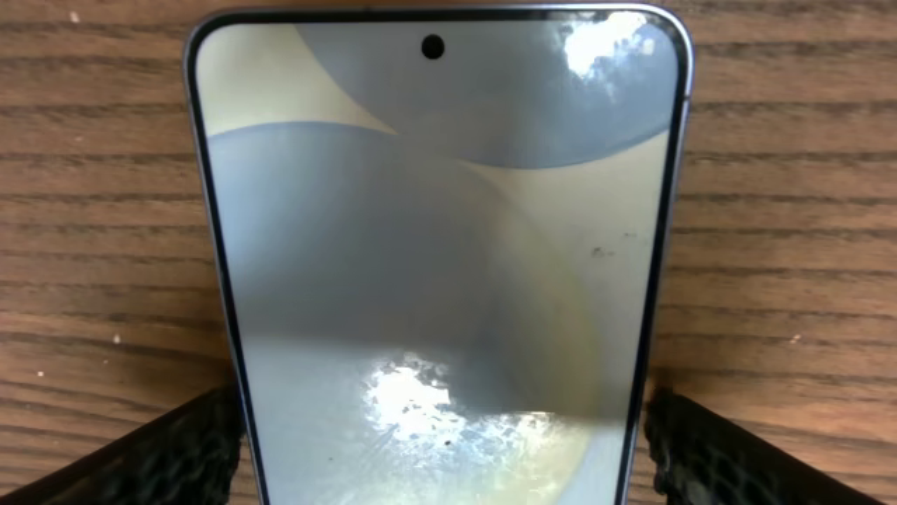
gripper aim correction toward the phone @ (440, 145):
0.001 meters to the left, then 0.056 meters up
